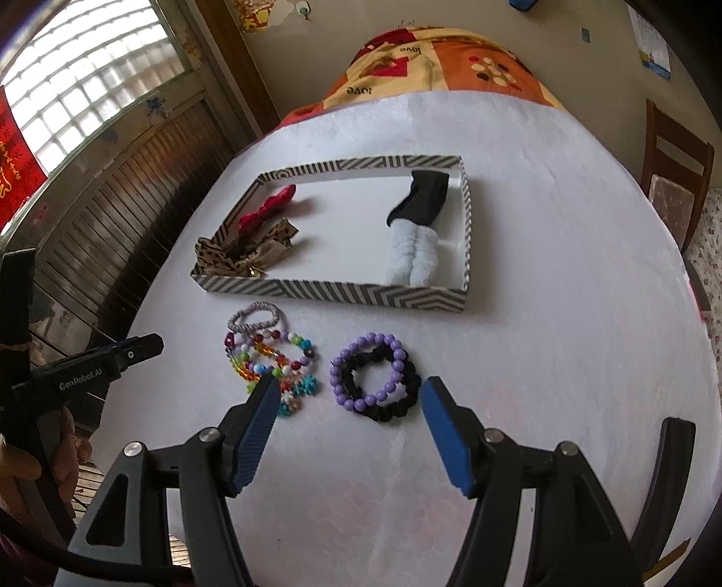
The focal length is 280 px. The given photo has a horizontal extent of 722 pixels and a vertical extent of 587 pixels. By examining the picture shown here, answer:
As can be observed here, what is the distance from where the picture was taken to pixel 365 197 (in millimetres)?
360

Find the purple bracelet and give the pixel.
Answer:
(372, 368)

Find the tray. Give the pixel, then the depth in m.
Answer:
(333, 293), 0.263 m

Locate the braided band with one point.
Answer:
[255, 316]

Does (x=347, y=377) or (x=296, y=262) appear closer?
(x=347, y=377)

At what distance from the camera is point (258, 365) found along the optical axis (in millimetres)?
249

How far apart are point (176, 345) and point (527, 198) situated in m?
0.505

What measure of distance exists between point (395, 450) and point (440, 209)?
262mm

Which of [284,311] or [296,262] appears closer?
[284,311]

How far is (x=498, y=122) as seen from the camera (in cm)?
34.9

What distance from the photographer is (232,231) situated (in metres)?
0.382

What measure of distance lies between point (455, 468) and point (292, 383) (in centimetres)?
18.6

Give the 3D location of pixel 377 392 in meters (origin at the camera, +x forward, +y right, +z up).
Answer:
(0.211, 0.023, -0.066)

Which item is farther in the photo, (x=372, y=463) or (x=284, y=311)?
(x=284, y=311)

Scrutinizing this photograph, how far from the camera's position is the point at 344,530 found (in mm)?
165

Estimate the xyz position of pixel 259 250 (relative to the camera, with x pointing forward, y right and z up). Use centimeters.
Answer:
(32.2, -10.9, 7.1)

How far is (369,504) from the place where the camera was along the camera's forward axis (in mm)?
174

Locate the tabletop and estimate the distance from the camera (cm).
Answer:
[564,338], 19.6 cm

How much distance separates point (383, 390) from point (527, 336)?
0.138 m

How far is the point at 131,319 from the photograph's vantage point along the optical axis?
45.2cm

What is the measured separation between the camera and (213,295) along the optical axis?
1.109ft
